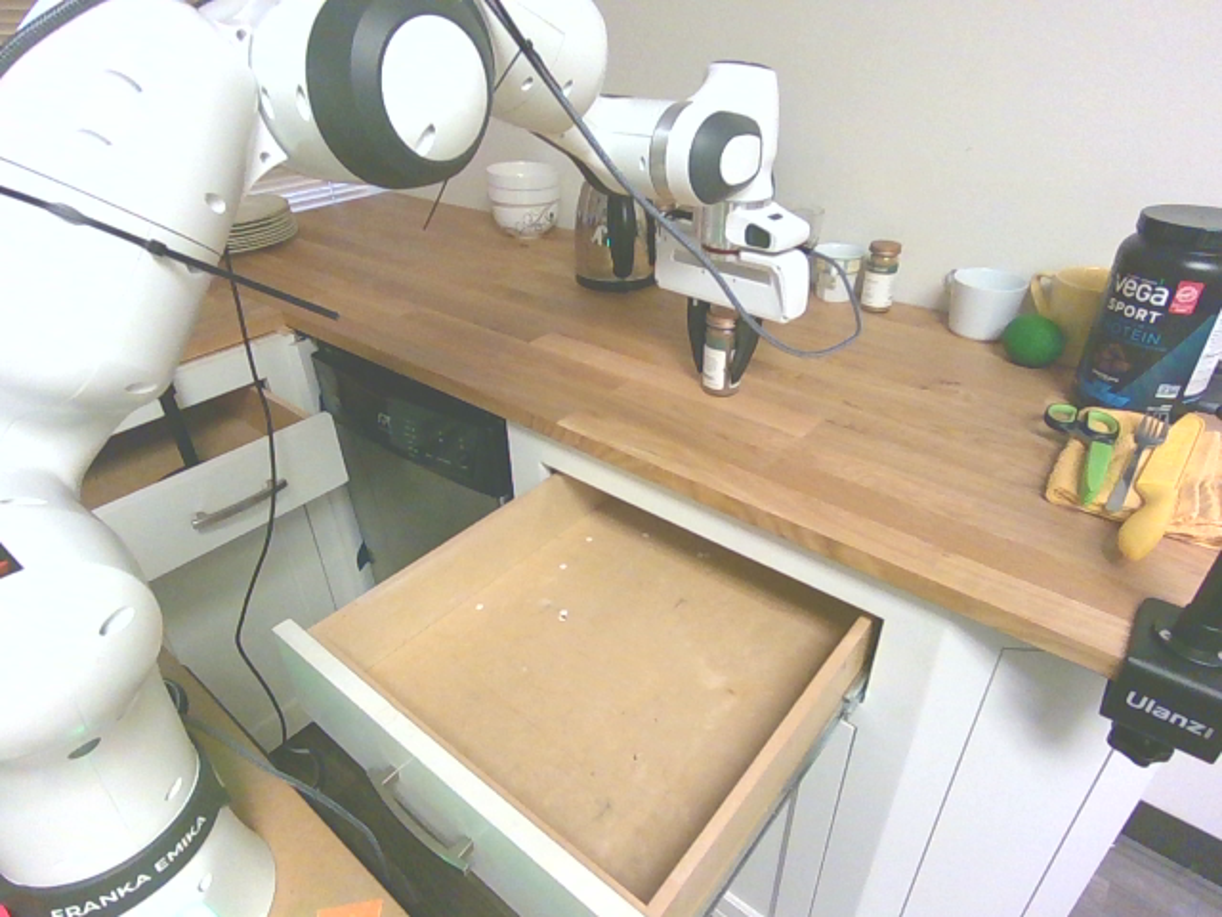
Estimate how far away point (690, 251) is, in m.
0.875
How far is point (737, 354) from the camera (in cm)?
88.7
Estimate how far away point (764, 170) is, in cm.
78.2
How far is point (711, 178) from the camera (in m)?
0.699
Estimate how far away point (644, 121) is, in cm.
71.4
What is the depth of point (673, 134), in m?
0.693
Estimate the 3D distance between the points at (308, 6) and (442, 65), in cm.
7.2
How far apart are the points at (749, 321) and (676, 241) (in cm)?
13.0
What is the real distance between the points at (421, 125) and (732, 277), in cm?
52.2
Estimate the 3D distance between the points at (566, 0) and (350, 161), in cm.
20.5
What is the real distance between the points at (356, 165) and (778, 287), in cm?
51.5
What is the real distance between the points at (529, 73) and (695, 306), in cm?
44.3
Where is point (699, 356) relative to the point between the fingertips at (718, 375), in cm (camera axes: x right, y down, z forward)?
-2.4, -2.4, 0.3
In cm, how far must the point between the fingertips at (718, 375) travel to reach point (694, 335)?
5.9
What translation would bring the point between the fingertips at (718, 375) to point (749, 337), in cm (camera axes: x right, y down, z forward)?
2.6, -3.7, -6.8
